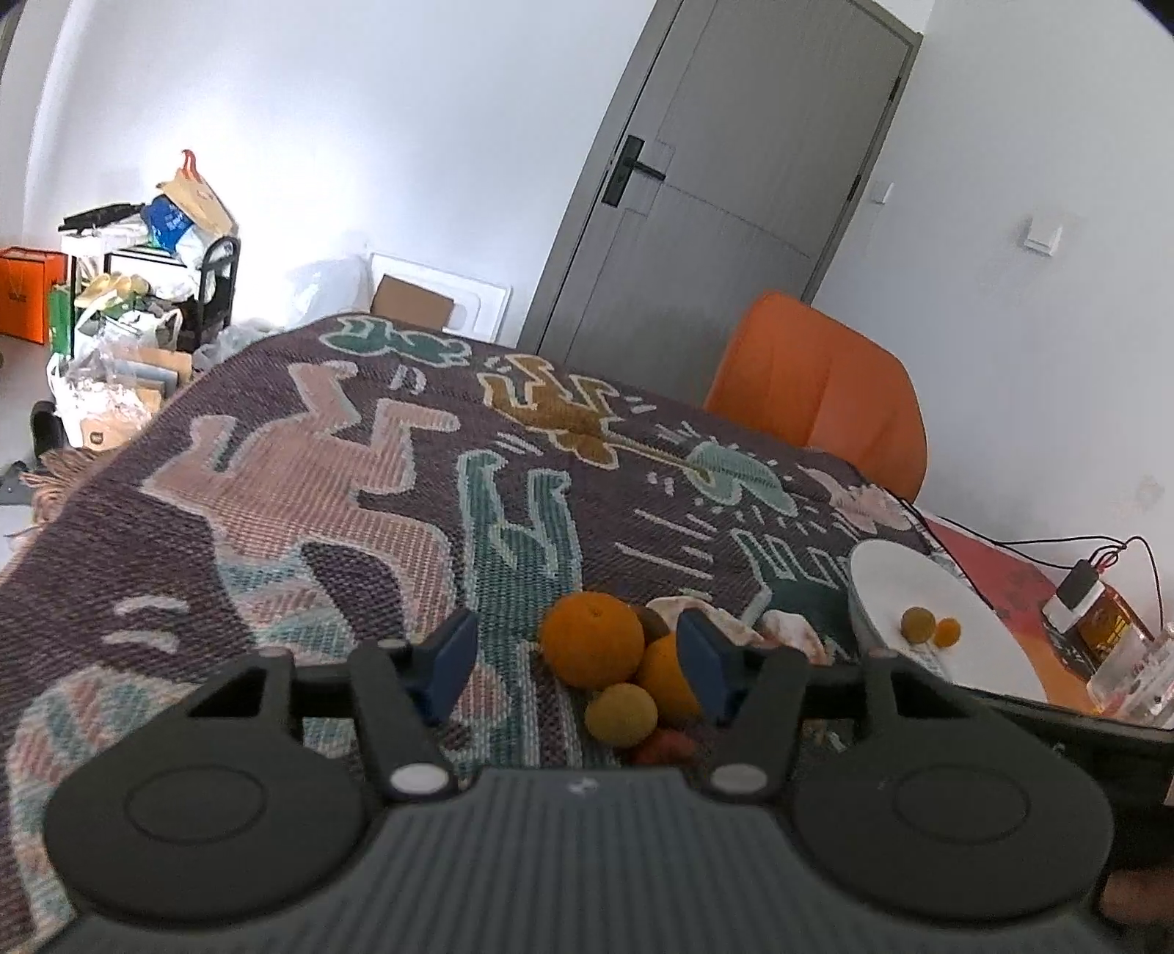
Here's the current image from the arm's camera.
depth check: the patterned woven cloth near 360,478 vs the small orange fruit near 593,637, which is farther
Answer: the patterned woven cloth
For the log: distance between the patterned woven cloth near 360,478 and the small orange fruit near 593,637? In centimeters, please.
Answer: about 15.3 cm
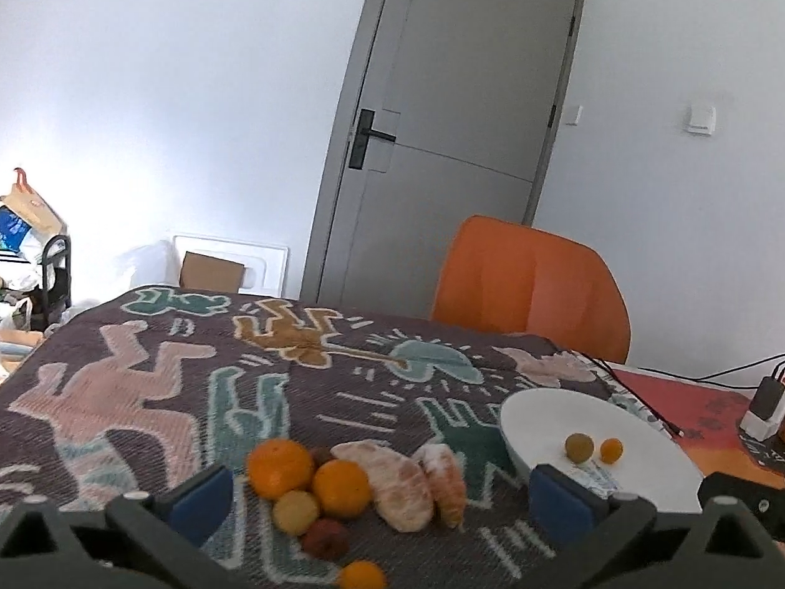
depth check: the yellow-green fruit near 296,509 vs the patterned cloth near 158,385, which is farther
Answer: the patterned cloth
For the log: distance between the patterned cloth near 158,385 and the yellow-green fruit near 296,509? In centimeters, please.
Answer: about 18.8 cm
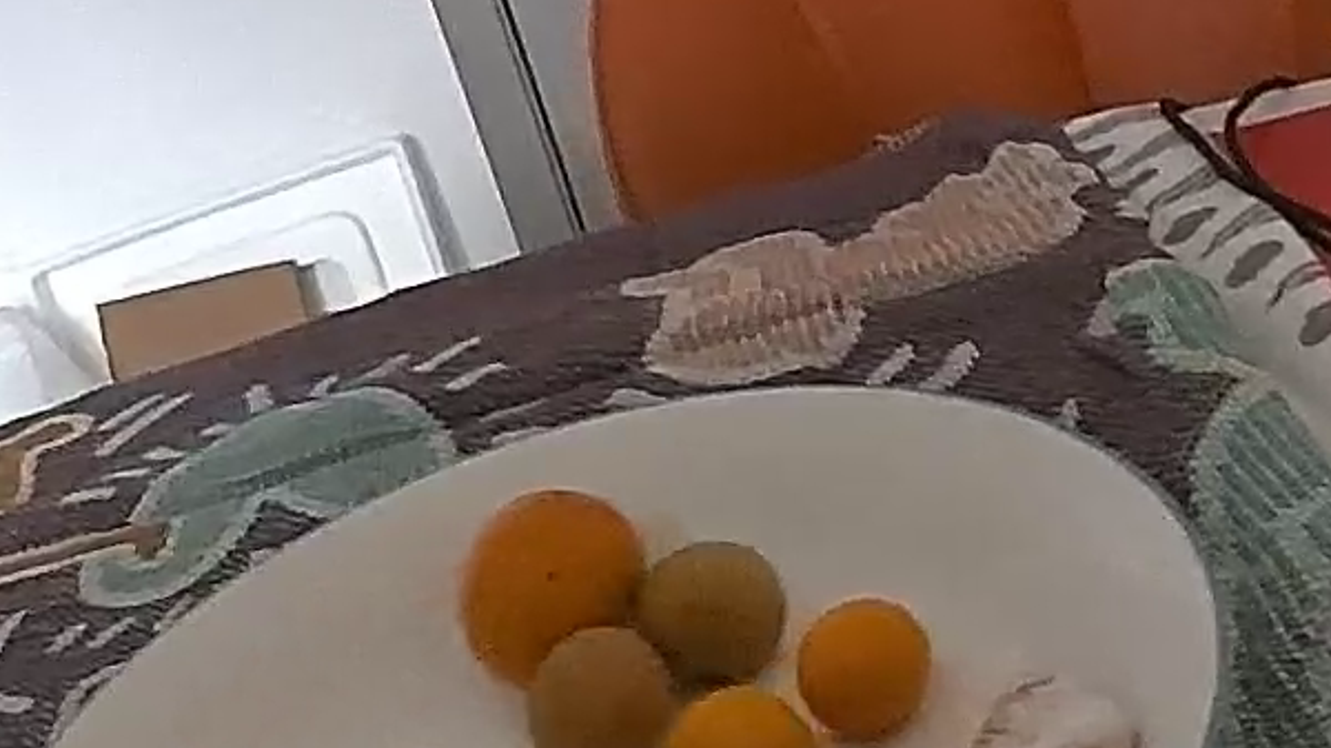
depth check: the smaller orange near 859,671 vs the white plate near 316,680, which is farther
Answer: the white plate
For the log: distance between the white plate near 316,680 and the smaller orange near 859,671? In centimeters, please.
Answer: about 11.0 cm
